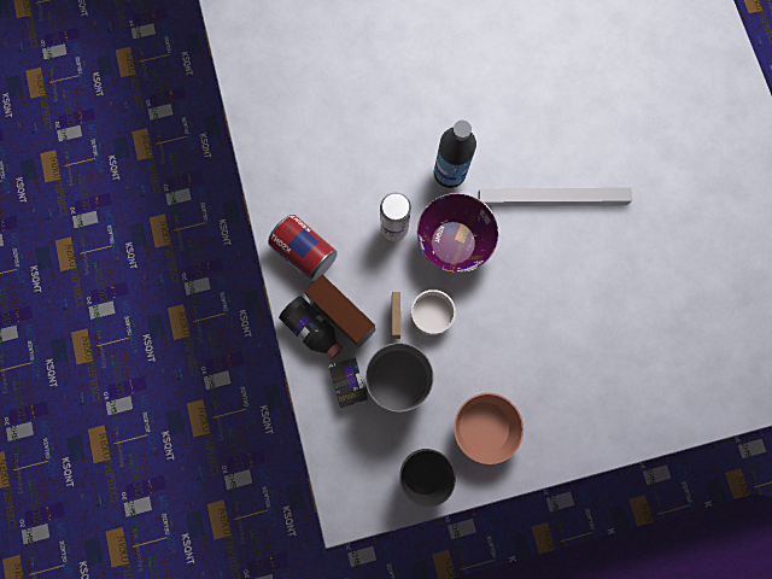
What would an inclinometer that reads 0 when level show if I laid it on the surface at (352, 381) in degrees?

Around 0 degrees.

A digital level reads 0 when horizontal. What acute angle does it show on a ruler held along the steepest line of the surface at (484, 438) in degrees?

Around 0 degrees.

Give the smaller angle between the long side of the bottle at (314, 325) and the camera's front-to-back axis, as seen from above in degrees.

Around 47 degrees.

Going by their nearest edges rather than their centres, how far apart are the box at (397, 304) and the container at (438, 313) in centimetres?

Around 2.0 centimeters.

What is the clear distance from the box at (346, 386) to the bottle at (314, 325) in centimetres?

Around 0.9 centimeters.

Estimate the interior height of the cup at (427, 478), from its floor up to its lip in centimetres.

Around 9.2 centimeters.

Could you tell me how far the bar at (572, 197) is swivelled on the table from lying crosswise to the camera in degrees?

Around 0 degrees.

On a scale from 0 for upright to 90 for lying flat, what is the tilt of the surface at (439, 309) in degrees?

Around 90 degrees.

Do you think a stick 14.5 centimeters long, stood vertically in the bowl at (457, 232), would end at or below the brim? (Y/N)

N.

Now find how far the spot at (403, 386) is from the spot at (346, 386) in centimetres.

Around 10.4 centimeters.

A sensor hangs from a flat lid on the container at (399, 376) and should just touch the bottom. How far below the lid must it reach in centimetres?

Around 10.9 centimeters.

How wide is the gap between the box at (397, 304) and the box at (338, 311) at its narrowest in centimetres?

Around 2.9 centimeters.

